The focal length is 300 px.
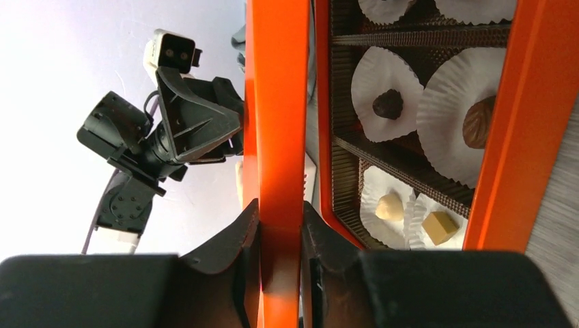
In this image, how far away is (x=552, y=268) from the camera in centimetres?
19.0

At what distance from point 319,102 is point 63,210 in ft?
1.967

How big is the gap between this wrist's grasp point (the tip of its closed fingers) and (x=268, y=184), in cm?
4.8

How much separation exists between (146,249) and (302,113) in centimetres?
74.7

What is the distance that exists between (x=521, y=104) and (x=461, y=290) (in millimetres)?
152

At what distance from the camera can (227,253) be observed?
7.8 centimetres

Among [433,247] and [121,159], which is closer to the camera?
[433,247]

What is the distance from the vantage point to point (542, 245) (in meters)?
0.193

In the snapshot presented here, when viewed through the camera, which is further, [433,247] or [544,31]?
[433,247]

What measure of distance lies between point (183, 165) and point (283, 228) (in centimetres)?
29.4

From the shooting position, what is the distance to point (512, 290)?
0.031m

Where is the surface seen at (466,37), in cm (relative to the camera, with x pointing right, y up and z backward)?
(10.7, 7.7, -17.3)

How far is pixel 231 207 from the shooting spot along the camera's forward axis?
765mm

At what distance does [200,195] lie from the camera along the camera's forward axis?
0.717 meters

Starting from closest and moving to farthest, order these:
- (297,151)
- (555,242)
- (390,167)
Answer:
(297,151), (555,242), (390,167)

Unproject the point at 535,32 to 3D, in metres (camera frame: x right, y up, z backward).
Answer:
(0.108, 0.059, -0.127)

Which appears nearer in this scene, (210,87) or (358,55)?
(358,55)

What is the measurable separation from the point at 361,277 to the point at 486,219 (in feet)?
0.548

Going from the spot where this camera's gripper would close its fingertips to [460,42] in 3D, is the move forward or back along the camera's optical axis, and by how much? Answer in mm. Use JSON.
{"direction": "forward", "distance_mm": 29}

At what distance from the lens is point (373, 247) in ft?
1.201

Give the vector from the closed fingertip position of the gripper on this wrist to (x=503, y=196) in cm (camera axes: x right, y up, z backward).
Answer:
(12.6, 0.2, -1.5)

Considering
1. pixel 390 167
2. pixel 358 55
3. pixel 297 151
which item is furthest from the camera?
pixel 358 55

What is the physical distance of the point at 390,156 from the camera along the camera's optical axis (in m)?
0.271

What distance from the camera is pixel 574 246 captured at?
17.6cm

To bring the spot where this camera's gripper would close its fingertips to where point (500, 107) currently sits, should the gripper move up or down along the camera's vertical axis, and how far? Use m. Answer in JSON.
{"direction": "up", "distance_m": 0.048}

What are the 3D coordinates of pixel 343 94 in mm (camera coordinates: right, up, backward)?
(63, 80, -321)

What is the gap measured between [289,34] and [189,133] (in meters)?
0.224
